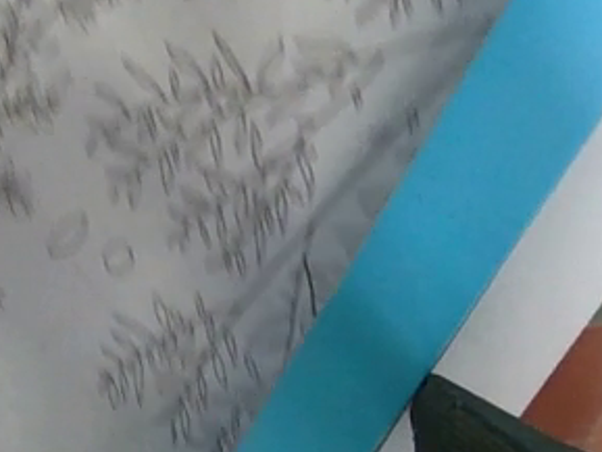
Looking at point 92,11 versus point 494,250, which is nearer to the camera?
point 494,250

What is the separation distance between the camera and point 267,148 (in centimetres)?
16.2

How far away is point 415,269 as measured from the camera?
14.4cm

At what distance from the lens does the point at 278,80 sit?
0.522 feet

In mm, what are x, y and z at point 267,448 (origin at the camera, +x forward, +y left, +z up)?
(155, 6, -39)

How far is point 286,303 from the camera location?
168 millimetres

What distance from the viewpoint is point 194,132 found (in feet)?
0.54

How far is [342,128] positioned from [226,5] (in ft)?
0.10

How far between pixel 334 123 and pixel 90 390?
0.07 metres

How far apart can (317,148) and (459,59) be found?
27 mm

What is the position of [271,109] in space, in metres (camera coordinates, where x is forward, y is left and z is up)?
(0.160, 0.006, 0.020)

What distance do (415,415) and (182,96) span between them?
0.07 meters

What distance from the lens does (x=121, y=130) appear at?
6.55 inches

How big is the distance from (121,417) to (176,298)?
0.097 ft

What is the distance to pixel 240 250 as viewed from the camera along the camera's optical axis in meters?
0.17

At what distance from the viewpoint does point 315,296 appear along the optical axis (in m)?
0.17

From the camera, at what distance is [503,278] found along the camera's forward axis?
15.4 cm

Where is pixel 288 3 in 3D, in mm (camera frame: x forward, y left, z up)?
(156, 3, 38)

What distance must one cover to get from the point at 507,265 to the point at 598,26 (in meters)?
0.04

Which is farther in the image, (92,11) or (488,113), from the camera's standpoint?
(92,11)
